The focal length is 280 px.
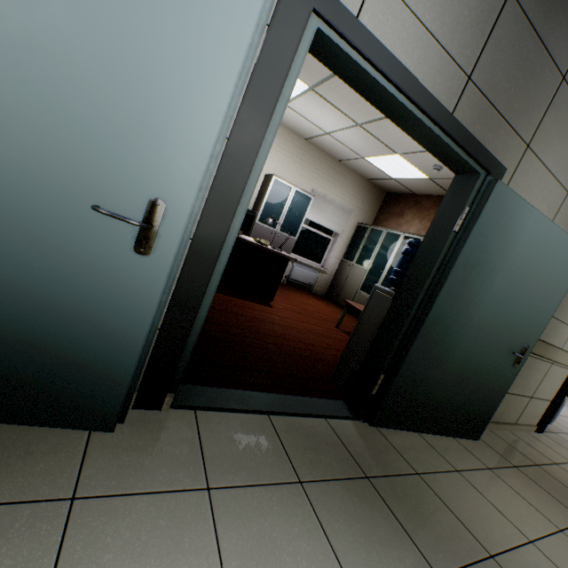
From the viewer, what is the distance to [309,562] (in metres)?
1.13

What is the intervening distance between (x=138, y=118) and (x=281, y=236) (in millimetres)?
5442

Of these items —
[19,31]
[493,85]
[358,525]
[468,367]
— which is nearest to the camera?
[19,31]

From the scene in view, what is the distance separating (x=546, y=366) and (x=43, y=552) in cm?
468

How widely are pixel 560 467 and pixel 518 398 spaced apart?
734 millimetres

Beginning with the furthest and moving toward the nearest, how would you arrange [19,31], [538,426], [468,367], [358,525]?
[538,426] > [468,367] > [358,525] > [19,31]

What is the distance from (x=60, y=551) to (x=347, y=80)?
91.5 inches

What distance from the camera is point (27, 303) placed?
1.04 m

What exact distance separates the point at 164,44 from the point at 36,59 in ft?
1.25

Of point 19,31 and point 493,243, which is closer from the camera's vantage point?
point 19,31

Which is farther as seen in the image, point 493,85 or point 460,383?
point 460,383

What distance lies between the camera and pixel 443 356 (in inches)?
89.9

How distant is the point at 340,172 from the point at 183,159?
262 inches

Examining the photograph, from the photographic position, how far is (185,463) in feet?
4.33

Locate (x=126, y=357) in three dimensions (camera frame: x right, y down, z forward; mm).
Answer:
(-669, 311, 1206)

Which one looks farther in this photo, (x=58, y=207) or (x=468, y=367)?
(x=468, y=367)

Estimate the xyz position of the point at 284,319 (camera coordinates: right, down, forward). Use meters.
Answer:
(0.01, 0.53, 4.22)

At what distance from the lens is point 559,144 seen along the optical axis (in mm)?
2223

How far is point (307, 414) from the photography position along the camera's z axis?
6.79 feet

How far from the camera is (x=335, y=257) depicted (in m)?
7.81

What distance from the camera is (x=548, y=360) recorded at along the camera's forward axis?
3408 millimetres

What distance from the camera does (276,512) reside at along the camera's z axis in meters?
1.27

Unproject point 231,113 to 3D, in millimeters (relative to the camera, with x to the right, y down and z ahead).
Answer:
(-208, -674, 1120)
